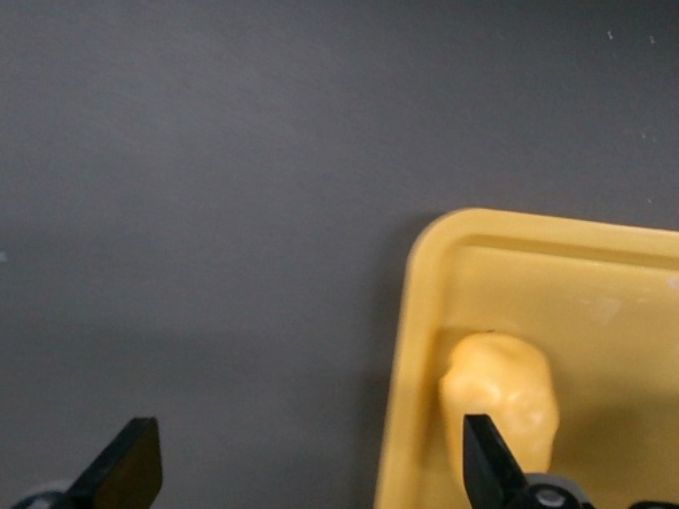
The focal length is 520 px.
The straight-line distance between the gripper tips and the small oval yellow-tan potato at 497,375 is 15 centimeters.
